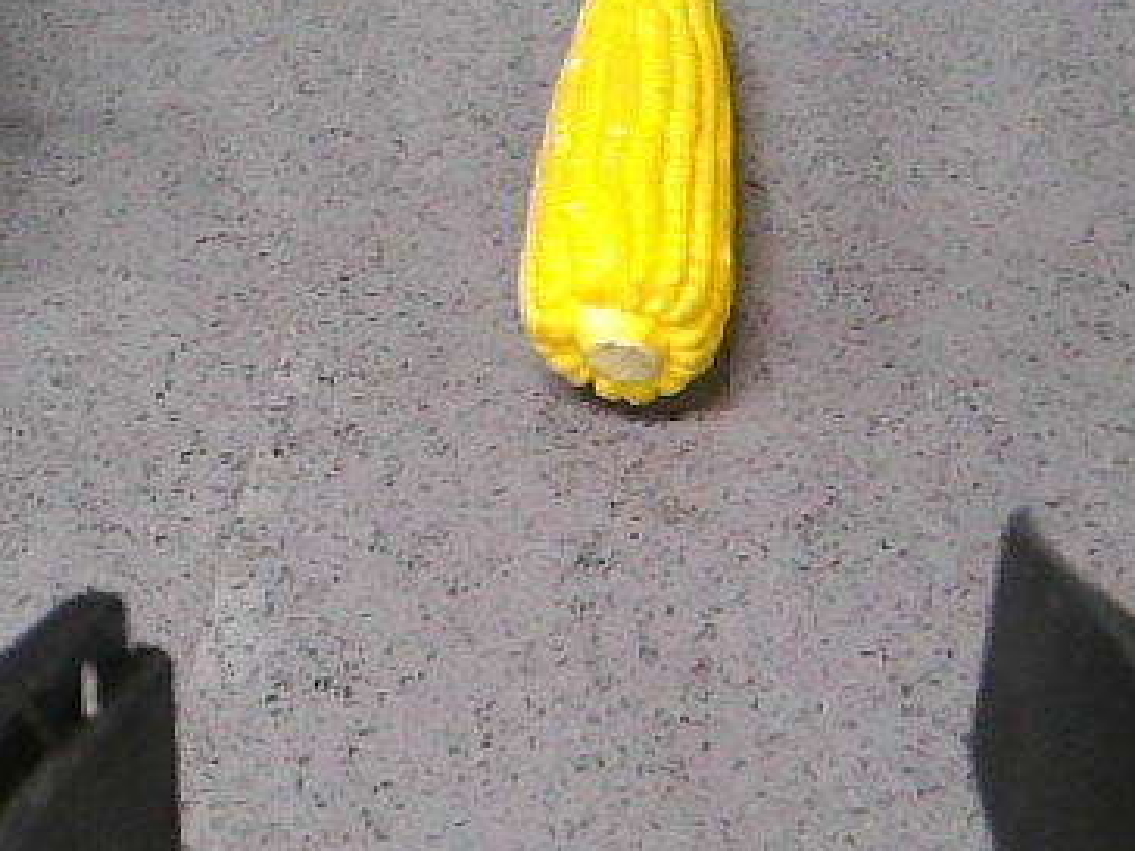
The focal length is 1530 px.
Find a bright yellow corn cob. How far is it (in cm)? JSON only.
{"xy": [625, 275], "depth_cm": 34.9}
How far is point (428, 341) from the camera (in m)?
0.398
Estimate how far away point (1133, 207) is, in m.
0.417
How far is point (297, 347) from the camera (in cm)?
39.9
